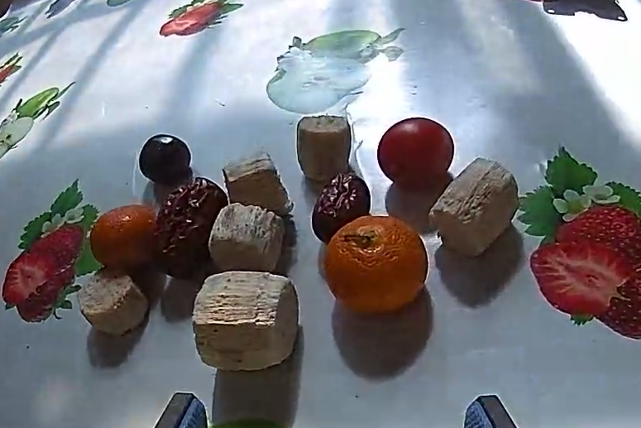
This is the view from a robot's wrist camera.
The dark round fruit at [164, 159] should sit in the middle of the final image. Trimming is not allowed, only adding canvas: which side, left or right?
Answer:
Left.
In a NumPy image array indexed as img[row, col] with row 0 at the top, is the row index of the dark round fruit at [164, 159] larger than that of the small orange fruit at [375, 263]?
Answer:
No.
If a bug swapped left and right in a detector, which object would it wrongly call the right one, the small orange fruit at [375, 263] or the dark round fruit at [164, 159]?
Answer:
The dark round fruit.
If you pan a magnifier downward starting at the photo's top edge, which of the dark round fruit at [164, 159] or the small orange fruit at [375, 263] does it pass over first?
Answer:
The dark round fruit.
